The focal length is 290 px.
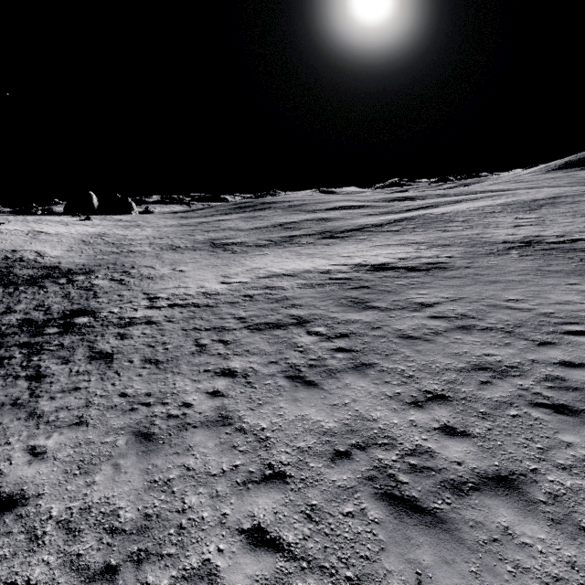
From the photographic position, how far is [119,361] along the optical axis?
10945 millimetres

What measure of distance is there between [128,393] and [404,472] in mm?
7836

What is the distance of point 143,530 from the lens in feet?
16.1

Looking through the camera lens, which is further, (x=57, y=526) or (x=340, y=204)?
(x=340, y=204)

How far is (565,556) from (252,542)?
4276mm

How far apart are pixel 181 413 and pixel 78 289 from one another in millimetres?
21121

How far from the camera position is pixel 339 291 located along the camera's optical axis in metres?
15.7

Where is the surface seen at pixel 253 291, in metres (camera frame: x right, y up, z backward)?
(-2.34, 0.08, -17.64)

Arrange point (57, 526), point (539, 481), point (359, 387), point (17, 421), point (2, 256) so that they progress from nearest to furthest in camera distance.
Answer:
1. point (539, 481)
2. point (57, 526)
3. point (359, 387)
4. point (17, 421)
5. point (2, 256)

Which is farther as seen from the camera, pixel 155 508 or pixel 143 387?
pixel 143 387

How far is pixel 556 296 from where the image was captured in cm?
1093

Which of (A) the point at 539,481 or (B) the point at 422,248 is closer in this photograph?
(A) the point at 539,481

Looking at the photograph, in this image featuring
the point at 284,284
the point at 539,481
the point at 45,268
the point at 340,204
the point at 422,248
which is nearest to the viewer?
the point at 539,481

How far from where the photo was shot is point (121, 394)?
29.0ft

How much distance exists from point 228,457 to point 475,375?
635 cm

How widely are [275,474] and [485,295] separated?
36.6ft

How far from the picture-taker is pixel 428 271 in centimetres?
1677

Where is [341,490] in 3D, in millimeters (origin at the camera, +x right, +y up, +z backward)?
(855, -3459, -5113)

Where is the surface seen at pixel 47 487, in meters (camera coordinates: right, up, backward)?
(-5.00, -3.99, -5.98)

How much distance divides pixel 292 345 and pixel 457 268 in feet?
37.3

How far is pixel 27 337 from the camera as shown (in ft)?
48.9

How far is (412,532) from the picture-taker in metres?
4.36

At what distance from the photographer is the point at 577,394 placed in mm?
6426
